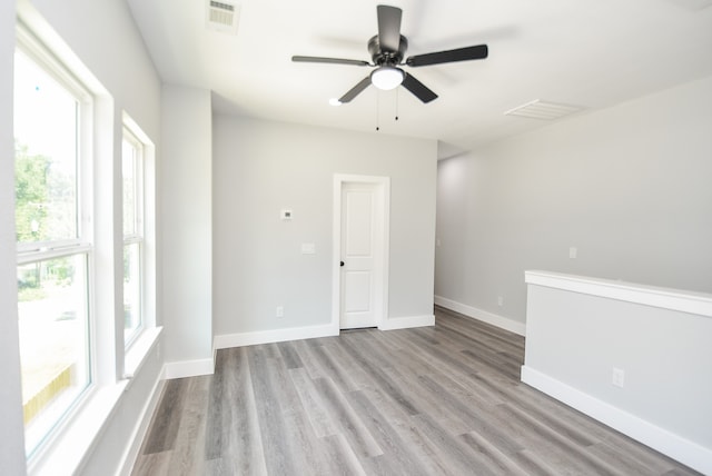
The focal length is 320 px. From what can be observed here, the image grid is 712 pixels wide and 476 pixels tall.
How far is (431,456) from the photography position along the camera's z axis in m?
2.07

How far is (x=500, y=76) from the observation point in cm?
273

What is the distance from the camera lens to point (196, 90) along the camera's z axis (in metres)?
3.08

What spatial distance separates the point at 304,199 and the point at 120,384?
9.04ft

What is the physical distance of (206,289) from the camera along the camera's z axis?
10.5ft

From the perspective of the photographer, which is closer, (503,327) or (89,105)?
(89,105)

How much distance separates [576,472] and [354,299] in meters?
2.99

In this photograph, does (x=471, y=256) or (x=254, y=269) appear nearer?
(x=254, y=269)

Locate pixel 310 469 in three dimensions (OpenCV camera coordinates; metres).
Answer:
(-0.27, 1.40, 1.94)

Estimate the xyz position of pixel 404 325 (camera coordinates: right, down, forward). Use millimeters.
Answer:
(701, 1265, 4652)

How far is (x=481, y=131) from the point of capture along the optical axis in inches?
171

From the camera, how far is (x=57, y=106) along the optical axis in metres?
1.39

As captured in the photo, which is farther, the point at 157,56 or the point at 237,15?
the point at 157,56

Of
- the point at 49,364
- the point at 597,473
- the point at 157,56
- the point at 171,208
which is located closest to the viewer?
the point at 49,364

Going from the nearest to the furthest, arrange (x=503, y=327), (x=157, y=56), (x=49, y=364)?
1. (x=49, y=364)
2. (x=157, y=56)
3. (x=503, y=327)

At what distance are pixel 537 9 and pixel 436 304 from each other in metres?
4.88

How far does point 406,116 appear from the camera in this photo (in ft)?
12.3

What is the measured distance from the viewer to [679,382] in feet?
6.84

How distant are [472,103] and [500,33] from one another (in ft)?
4.03

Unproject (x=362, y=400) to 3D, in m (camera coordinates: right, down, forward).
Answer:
(0.05, 1.38, 2.72)

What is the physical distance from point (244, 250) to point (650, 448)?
396 cm

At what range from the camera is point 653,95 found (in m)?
3.05

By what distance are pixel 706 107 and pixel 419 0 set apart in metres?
2.77
